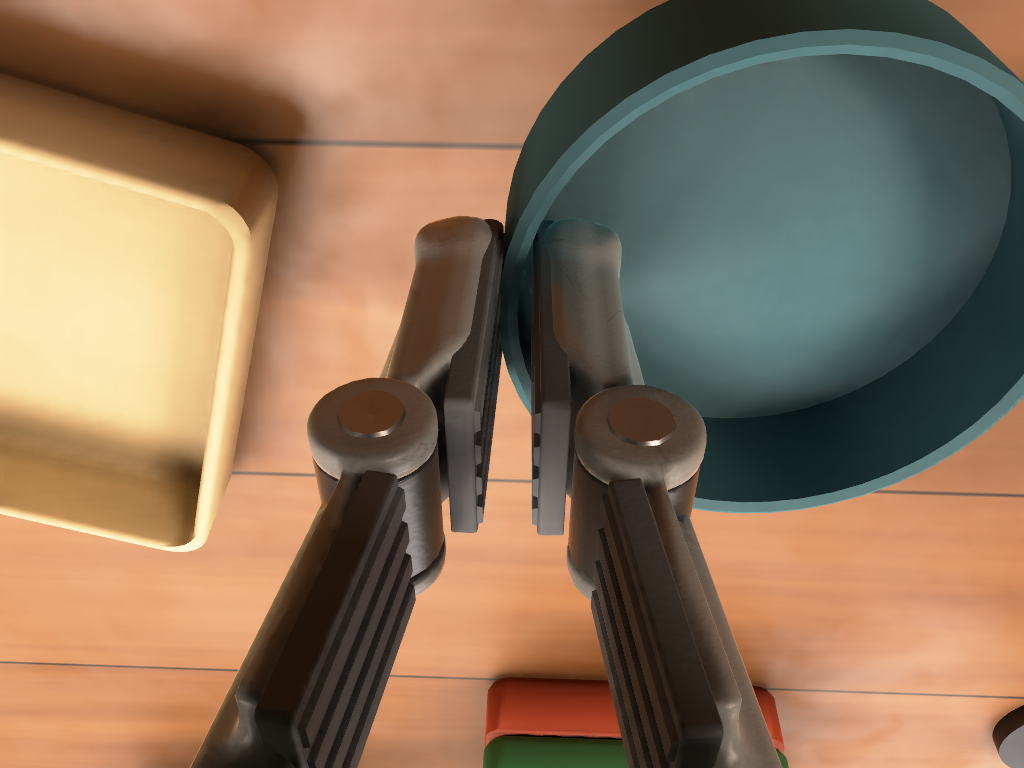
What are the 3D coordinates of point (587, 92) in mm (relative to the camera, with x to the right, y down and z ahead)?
(11, -42, 129)

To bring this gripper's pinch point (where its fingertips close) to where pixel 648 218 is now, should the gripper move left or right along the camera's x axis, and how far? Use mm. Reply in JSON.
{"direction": "right", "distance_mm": 23}

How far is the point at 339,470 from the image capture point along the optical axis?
98 mm

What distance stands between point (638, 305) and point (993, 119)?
2.51 inches

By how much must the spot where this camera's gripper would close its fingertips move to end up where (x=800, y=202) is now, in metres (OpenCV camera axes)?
(0.048, -0.023, 0.014)

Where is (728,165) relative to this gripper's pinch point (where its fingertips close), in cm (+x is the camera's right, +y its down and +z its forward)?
(3.5, -2.8, 1.1)

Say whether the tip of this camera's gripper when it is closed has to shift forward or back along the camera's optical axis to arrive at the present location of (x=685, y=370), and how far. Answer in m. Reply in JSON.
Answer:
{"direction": "forward", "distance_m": 0.038}

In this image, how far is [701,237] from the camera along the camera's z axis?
15.6 cm

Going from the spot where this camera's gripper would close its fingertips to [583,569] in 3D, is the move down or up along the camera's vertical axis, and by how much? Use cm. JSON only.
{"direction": "down", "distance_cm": 3.0}

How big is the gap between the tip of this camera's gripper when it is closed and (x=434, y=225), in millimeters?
21

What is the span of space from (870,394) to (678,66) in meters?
0.087

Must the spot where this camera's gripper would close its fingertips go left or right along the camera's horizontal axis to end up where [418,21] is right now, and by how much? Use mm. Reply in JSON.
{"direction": "left", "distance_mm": 20}

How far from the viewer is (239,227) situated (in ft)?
0.621

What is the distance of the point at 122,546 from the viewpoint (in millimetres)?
304

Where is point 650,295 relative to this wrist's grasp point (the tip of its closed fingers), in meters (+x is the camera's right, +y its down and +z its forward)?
(0.025, -0.009, 0.028)

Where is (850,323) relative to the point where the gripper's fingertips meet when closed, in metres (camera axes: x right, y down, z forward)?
(0.062, -0.004, 0.030)

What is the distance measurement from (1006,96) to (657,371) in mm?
78

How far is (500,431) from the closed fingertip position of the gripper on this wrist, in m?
0.130

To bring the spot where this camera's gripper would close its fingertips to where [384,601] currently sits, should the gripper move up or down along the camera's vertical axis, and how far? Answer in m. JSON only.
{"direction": "down", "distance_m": 0.031}

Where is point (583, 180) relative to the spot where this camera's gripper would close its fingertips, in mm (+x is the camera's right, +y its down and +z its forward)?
(11, -27, 13)
